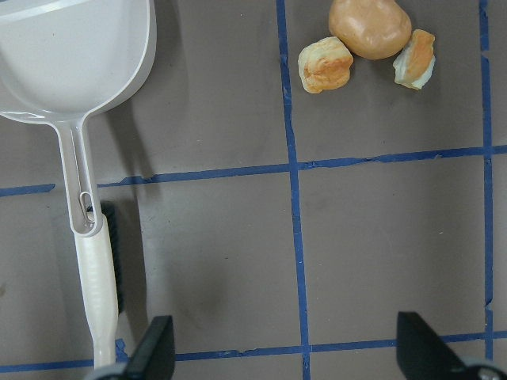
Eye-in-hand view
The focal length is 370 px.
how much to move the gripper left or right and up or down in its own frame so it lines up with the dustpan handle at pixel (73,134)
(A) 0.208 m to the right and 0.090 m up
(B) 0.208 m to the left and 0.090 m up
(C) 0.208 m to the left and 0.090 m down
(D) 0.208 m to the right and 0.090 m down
B

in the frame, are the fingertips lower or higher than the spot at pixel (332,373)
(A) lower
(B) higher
B

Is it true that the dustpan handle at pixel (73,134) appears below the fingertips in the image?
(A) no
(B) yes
A

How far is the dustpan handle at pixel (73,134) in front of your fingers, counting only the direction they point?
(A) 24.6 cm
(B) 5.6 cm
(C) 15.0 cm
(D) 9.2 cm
A

